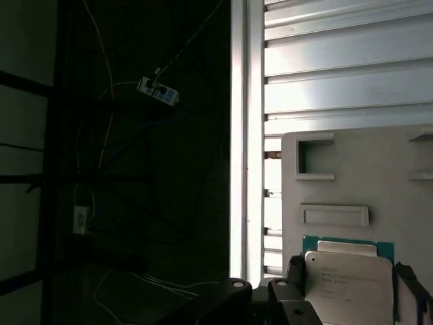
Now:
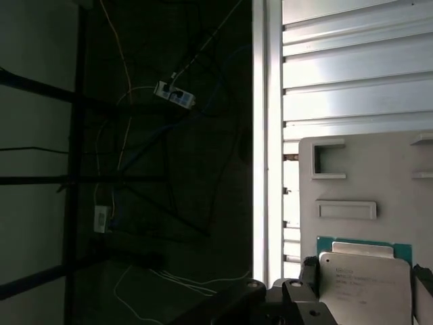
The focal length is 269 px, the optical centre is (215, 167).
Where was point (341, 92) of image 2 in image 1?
[330, 81]
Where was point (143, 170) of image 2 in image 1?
[125, 169]
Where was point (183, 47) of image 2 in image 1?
[167, 42]
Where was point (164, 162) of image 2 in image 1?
[146, 161]
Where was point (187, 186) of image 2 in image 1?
[171, 186]
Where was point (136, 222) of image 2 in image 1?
[117, 223]
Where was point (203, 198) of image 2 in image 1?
[187, 199]
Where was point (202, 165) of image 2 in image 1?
[186, 164]
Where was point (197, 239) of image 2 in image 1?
[180, 241]
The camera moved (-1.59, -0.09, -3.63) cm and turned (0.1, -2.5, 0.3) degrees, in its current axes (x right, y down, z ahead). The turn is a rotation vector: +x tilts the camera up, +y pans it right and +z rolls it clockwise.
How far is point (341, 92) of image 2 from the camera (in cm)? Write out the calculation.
Same point in image 1: (330, 81)
Lens distortion: small
With the camera's turn undone = (330, 81) rotated by (-0.1, 2.5, -0.3) degrees = (344, 79)
Shift in y = 79 - 92 = -13 px
Pixels from centre = 79 - 167 = -88 px
Depth = (focal length * move down - pixels from centre * move ahead) / shift = (269 * (-0.09) - (-88) * (-3.63)) / (-13) = (-24.21 - 319.44) / (-13) = -343.65 / (-13) = 26.4 cm
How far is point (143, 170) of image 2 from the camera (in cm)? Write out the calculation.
Same point in image 1: (125, 169)
Lens distortion: small
With the camera's turn undone = (125, 169) rotated by (-0.1, 2.5, -0.3) degrees = (138, 170)
Shift in x = 138 - 143 = -5 px, too small to triangulate
Estimated depth ~ 124.3 cm
